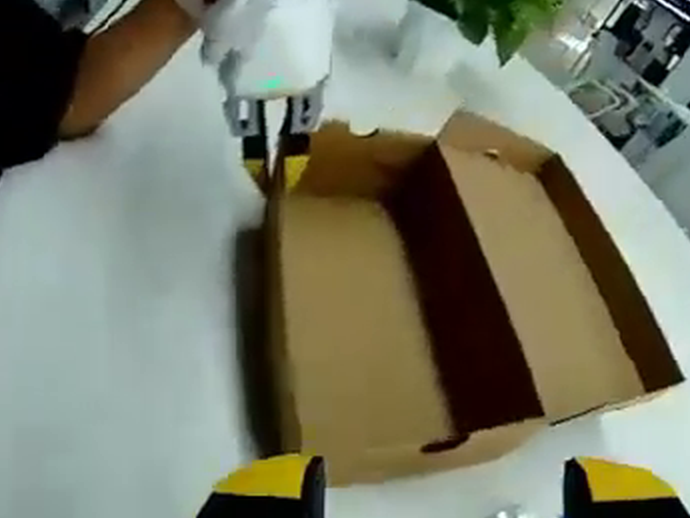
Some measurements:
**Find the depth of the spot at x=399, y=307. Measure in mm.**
About 382 millimeters.

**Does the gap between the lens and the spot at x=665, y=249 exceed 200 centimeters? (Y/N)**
N.

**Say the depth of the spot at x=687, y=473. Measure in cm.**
About 31.8 centimeters.

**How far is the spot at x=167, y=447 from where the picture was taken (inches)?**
About 9.9 inches.

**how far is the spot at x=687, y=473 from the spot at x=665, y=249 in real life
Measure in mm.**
About 472 millimeters.

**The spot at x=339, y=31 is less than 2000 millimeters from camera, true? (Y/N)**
Y.

